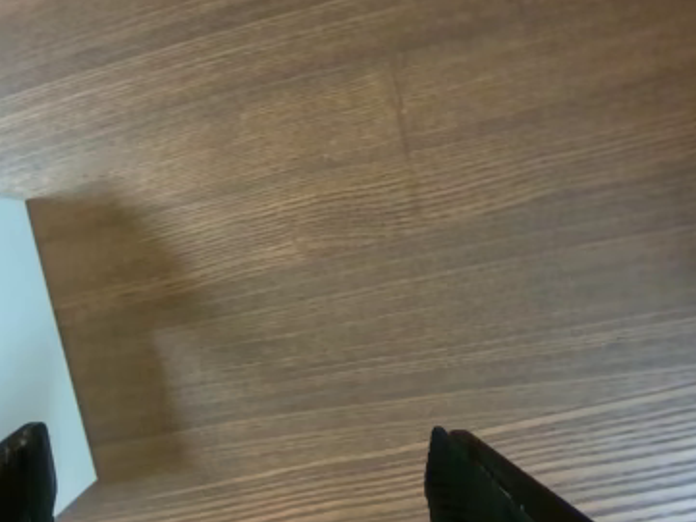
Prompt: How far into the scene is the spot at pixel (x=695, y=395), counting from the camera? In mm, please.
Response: 376mm

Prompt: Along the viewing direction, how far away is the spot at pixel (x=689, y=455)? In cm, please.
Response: 37.7cm

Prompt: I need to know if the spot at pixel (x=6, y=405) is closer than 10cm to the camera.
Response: Nope

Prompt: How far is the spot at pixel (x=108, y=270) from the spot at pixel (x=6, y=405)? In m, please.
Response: 0.104m

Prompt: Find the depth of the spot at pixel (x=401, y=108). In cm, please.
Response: 37.3cm

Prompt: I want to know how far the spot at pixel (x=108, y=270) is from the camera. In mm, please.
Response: 378mm

